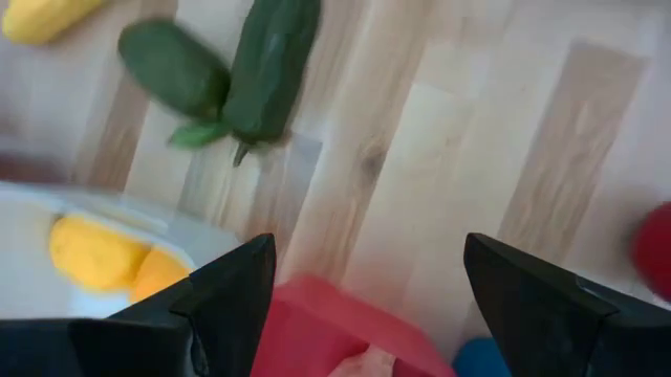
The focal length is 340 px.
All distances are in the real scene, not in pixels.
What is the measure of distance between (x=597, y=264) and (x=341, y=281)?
0.170 metres

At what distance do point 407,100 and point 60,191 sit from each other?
266 millimetres

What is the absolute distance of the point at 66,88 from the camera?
252 millimetres

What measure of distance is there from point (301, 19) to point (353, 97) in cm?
5.9

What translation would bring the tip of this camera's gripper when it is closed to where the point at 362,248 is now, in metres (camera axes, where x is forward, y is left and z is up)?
(0.126, -0.006, -0.020)

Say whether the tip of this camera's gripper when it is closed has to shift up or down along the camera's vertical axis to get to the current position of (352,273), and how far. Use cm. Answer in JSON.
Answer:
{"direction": "down", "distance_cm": 3.8}

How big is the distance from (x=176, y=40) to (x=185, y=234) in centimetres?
11.6

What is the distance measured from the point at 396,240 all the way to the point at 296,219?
71 mm

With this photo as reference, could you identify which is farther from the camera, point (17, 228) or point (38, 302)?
point (38, 302)

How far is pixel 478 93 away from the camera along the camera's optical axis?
0.222m

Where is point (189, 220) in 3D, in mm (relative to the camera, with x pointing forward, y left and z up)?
(240, 106, -20)

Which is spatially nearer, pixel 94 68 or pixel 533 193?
pixel 533 193

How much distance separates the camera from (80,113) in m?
0.252

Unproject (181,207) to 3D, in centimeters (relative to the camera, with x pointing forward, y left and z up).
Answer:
(24.7, 11.5, -1.1)

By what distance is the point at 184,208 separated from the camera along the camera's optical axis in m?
0.247

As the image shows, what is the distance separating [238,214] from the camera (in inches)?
9.57

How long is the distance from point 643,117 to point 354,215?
0.194 m

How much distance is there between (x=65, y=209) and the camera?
0.570 ft

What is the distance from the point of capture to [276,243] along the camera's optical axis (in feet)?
0.793

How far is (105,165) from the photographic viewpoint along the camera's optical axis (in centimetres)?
25.2

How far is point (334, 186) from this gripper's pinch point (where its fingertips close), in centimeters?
12.8

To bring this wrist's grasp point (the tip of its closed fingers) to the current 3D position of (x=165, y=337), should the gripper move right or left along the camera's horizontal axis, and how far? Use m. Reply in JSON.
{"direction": "left", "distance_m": 0.037}

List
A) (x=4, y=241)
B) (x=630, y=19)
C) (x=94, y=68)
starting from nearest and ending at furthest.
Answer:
(x=4, y=241) < (x=630, y=19) < (x=94, y=68)

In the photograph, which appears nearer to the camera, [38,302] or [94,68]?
[38,302]

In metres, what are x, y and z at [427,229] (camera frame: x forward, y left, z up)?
(0.231, -0.060, -0.026)

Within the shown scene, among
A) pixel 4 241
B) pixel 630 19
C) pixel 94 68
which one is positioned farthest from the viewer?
pixel 94 68

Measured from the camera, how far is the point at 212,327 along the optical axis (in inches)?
2.61
